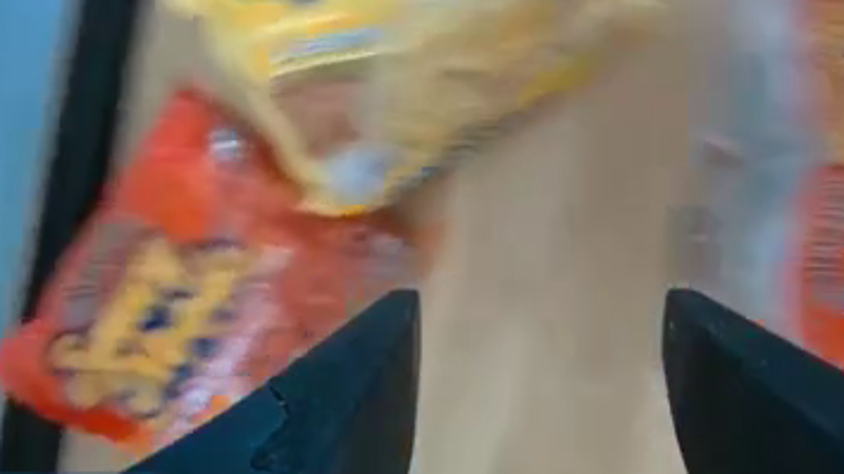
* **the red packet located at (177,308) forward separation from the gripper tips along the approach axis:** 16.0cm
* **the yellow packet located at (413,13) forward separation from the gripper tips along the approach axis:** 18.8cm
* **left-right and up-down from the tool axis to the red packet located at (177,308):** 12.0cm to the left and 8.8cm down
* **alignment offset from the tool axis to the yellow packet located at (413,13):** 3.0cm to the left and 1.8cm up
